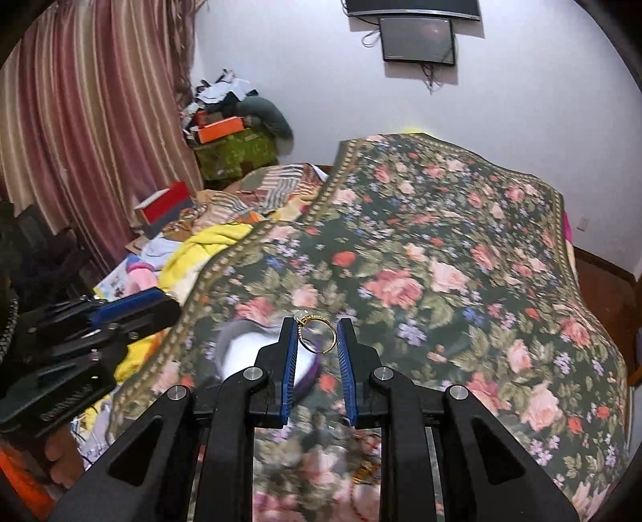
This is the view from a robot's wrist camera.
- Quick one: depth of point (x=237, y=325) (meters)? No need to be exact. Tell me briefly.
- Measured from the camera, point (x=237, y=325) is 0.24 m away.
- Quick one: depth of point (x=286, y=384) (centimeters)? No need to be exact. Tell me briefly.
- The camera sees point (x=286, y=384) at a depth of 7 cm.
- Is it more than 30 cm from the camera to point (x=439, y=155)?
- Yes
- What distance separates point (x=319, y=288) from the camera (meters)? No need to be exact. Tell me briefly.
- Relative to the camera, point (x=319, y=288) sits at a depth of 0.30 m.
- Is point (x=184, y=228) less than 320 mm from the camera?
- No
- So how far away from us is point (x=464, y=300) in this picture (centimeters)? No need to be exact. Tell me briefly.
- The distance between the lens and point (x=464, y=300) is 24 cm.
